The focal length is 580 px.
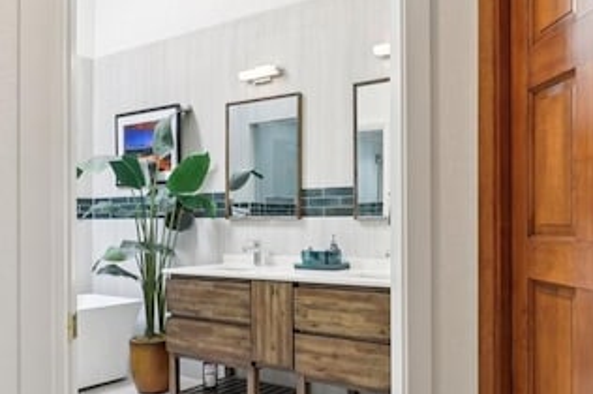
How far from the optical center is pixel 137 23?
16.0 ft

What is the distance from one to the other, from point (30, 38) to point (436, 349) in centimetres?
122

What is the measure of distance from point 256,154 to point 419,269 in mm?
2645

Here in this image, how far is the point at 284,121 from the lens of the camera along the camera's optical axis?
12.6 feet

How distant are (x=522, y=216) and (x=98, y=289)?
4.52 metres

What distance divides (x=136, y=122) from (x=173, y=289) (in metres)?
1.70

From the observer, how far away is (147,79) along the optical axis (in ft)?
15.7

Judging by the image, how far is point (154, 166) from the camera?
4515mm

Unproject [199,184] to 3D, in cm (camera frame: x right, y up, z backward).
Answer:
(-61, 7, -396)

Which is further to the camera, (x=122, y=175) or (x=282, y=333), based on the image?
(x=122, y=175)

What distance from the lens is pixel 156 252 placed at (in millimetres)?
4274

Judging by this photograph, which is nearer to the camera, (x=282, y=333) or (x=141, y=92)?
(x=282, y=333)

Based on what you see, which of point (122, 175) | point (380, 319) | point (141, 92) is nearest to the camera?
point (380, 319)

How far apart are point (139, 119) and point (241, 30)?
1.20 metres

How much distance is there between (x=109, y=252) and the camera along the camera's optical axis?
434cm

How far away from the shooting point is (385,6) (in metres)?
3.29

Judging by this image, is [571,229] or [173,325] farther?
[173,325]

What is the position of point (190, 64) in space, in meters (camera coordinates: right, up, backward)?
(-0.75, 0.96, -4.45)

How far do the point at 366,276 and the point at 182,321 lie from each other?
1214 millimetres

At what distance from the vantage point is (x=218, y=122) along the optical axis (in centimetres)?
427

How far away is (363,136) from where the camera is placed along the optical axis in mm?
3440

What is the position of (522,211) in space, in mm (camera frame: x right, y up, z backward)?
(544, -34, -1326)

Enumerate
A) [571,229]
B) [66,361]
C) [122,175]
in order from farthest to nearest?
[122,175] → [66,361] → [571,229]
